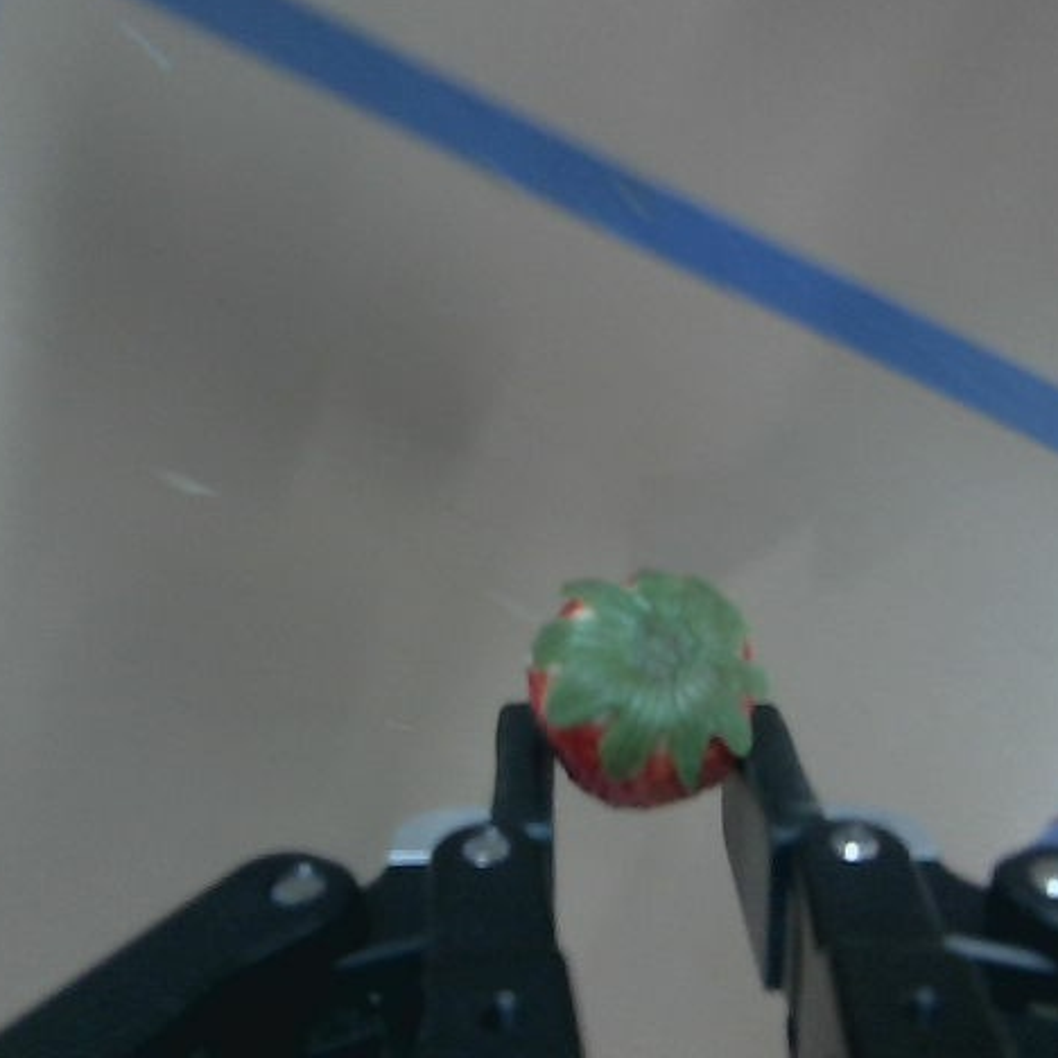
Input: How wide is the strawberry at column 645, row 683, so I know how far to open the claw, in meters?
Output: 0.031 meters
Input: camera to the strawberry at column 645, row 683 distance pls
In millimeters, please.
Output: 130 millimeters
